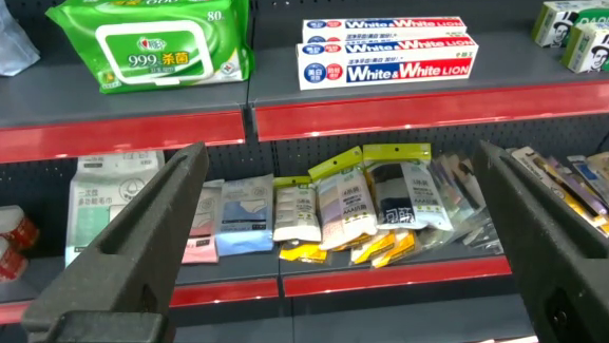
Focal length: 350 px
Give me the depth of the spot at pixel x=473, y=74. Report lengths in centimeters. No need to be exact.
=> 43 centimeters
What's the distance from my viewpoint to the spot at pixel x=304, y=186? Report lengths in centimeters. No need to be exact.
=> 82 centimeters
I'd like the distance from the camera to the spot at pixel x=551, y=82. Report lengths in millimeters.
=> 420 millimeters
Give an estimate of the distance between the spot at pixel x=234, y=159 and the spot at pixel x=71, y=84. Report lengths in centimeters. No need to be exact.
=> 40 centimeters
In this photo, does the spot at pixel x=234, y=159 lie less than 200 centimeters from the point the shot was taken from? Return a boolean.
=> true
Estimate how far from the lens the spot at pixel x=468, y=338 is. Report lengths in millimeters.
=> 975 millimeters
